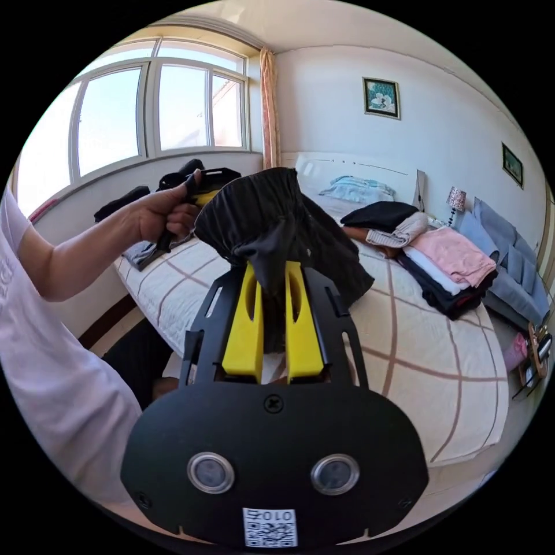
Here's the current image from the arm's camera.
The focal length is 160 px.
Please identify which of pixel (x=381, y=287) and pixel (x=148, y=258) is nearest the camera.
pixel (x=381, y=287)
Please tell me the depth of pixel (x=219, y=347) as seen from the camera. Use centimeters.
6.6
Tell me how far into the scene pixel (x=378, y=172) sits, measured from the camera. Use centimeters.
147.0
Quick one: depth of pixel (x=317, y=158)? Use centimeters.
178.2
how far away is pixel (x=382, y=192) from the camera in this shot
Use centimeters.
135.2
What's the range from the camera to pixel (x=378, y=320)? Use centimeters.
31.1
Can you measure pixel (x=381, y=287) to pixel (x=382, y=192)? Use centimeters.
158.8
